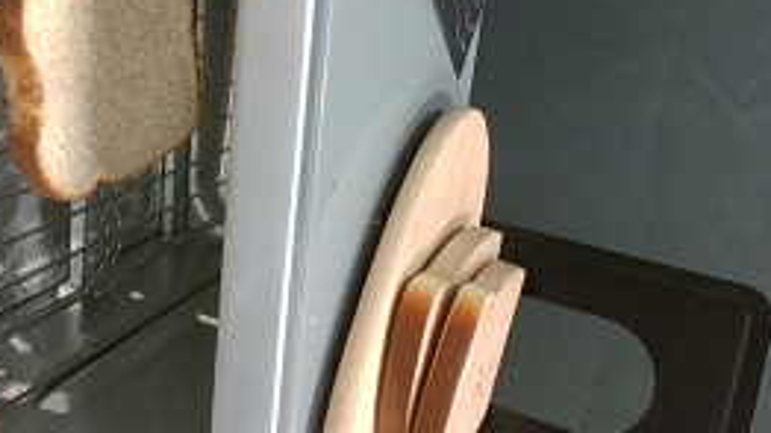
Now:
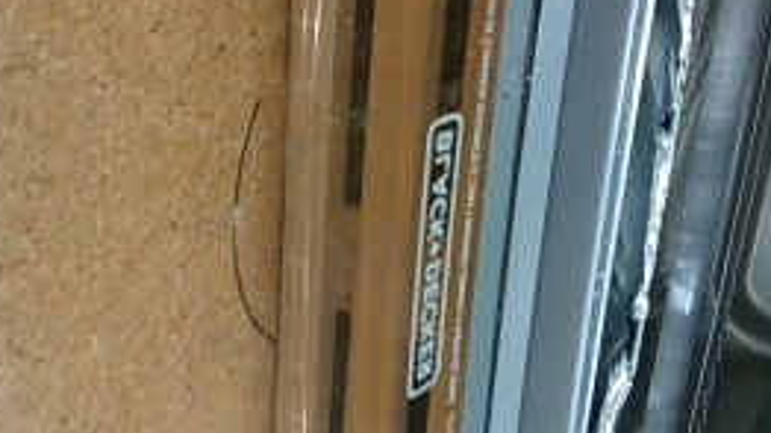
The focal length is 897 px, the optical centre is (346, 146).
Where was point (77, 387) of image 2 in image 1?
out of view
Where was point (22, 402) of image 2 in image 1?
out of view
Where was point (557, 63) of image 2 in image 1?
out of view
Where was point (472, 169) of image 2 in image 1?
out of view
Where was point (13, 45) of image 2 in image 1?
out of view
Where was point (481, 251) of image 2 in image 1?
out of view
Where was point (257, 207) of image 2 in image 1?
out of view
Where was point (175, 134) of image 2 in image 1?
out of view
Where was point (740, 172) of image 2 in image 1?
hidden
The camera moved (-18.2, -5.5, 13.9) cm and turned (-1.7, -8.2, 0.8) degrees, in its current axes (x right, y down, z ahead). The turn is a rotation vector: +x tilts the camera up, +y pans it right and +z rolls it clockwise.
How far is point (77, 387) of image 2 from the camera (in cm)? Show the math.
Same point in image 1: out of view, so can't triangulate
Estimated depth ≈ 19.2 cm
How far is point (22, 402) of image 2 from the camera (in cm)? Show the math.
Same point in image 1: out of view, so can't triangulate
Estimated depth ≈ 17.9 cm
